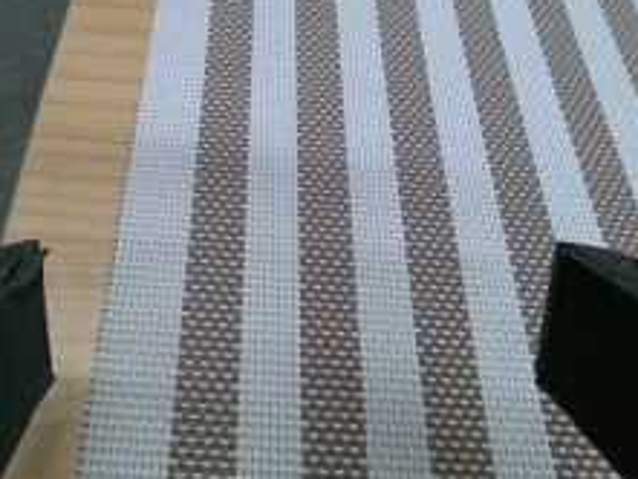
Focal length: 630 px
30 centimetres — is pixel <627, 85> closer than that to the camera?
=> Yes
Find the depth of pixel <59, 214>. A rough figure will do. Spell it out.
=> Twelve centimetres
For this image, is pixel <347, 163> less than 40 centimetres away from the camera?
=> Yes
